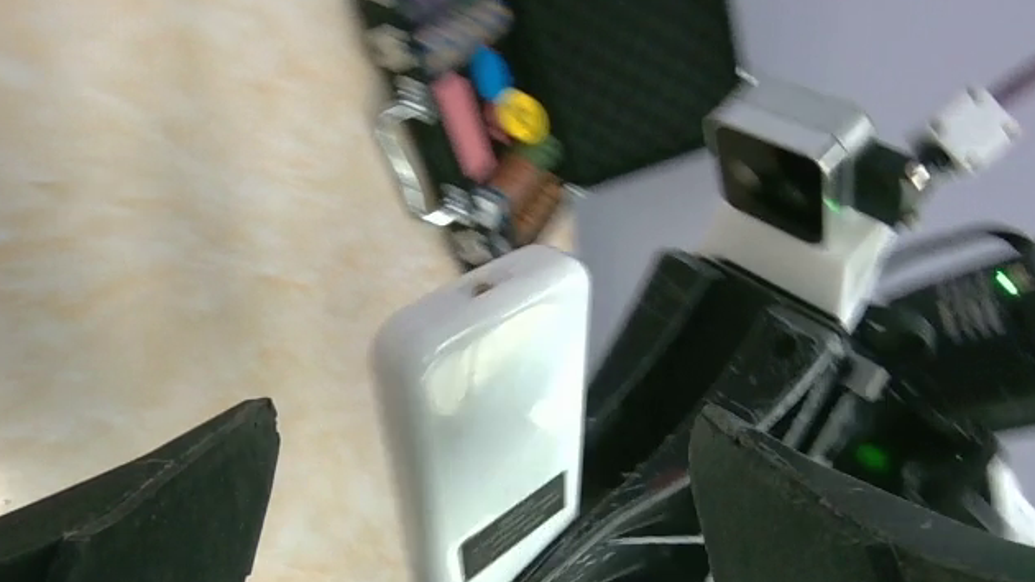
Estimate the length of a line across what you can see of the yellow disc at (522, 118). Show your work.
Actual size ≈ 6.2 cm
Edge pixels: (500, 96), (543, 139)
Size in the image = √((543 − 500)² + (139 − 96)²) = 61 px
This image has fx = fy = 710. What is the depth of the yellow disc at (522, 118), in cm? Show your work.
Depth = focal length × actual size ÷ size in the image = 710 × 6.2 ÷ 61 = 72.2 cm
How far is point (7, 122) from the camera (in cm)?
33.6
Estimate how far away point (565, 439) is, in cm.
18.6
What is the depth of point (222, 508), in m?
0.12
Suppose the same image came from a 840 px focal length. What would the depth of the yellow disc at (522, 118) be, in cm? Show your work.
Depth = focal length × actual size ÷ size in the image = 840 × 6.2 ÷ 61 = 85.4 cm
